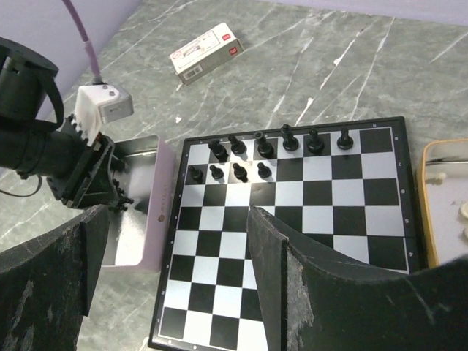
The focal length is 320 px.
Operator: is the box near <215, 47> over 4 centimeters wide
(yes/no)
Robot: yes
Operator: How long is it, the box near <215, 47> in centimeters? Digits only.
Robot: 11.0
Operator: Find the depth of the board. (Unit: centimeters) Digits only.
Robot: 35.3
